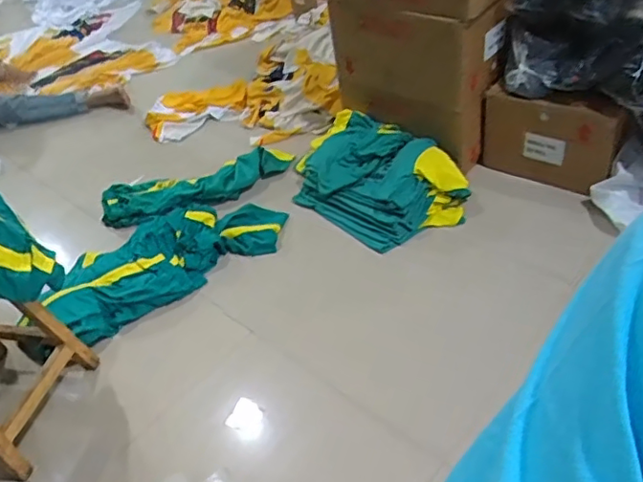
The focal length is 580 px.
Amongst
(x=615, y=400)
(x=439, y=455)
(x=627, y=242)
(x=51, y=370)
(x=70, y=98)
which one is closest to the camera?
(x=615, y=400)

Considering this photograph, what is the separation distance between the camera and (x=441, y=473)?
45.97 inches

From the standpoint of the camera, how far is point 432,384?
4.702 ft

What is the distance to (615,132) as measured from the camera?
1.58 meters

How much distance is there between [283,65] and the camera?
2194 mm

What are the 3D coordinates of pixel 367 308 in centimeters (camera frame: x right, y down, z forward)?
(12.8, 18.5, 158.2)

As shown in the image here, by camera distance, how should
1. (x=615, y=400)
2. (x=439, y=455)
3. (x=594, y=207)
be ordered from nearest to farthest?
1. (x=615, y=400)
2. (x=439, y=455)
3. (x=594, y=207)

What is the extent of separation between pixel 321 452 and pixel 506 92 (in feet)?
3.60

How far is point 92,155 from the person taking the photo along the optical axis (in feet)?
6.80

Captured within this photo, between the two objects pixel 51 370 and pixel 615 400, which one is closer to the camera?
pixel 615 400

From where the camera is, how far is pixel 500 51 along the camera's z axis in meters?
1.65

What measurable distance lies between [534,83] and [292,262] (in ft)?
2.80

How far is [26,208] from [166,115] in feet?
1.98

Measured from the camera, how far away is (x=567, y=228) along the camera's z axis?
1.64m

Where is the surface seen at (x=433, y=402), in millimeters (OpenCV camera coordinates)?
(274, 393, 1399)

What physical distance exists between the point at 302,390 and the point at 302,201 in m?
0.72

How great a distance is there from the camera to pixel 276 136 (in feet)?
6.87

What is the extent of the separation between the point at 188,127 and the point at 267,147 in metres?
0.31

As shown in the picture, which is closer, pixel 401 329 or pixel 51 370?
pixel 51 370

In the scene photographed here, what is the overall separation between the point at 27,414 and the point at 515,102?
4.855ft

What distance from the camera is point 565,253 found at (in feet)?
5.21

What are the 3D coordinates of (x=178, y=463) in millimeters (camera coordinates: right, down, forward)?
(-307, 478, 1247)

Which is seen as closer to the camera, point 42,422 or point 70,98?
point 42,422
